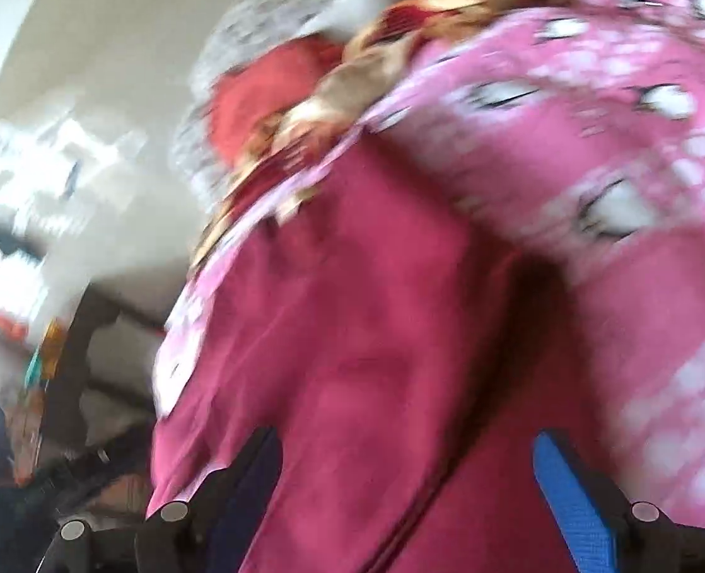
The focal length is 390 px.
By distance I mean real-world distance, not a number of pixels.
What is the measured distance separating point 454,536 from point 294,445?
170mm

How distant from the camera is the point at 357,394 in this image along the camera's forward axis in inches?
11.17

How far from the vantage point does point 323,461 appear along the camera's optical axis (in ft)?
0.911

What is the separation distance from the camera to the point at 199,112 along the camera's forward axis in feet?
3.198

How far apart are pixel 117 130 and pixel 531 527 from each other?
5.305 ft

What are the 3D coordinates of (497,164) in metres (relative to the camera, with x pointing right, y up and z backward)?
(0.109, 0.097, -0.274)

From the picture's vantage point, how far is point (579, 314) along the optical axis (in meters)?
0.195

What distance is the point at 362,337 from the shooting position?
0.305 meters

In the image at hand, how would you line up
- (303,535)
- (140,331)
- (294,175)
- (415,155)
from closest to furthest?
(303,535), (415,155), (294,175), (140,331)

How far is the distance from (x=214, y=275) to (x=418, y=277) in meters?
0.359

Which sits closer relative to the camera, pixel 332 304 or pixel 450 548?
pixel 450 548

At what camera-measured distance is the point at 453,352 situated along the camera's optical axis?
0.719ft

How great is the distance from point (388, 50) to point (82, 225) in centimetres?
159.5

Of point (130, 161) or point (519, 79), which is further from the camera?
point (130, 161)

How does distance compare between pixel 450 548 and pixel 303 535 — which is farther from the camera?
pixel 303 535

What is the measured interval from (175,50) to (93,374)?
196.7cm

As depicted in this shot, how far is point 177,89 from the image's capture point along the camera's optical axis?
45.02 inches

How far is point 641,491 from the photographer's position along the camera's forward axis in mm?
125

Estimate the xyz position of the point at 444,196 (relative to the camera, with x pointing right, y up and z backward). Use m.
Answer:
(0.069, 0.070, -0.286)

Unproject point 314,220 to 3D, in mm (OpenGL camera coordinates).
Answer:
(-38, 66, -383)

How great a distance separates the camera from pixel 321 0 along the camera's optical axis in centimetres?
77.8

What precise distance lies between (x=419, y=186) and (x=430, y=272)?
0.247 feet

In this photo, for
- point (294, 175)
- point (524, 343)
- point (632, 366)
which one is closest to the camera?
point (632, 366)
